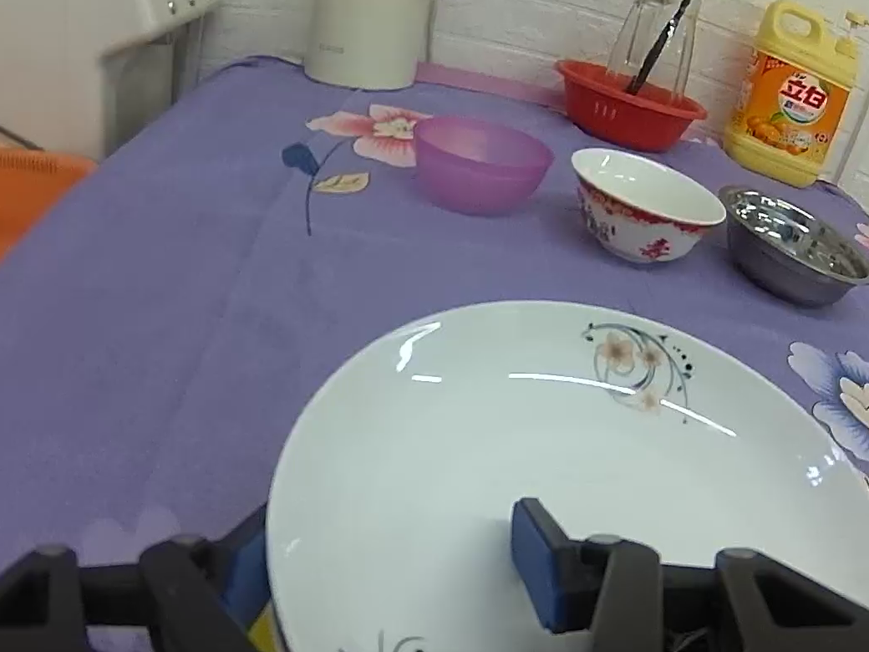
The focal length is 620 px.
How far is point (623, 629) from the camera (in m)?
0.073
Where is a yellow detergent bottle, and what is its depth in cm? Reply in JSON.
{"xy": [801, 73], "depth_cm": 62.0}
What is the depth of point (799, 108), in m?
0.645
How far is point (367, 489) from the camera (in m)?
0.152
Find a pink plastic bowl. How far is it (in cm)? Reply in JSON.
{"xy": [476, 168], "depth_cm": 38.0}
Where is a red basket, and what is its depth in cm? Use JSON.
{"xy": [648, 119], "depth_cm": 60.0}
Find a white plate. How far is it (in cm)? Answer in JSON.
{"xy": [638, 432], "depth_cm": 19.0}
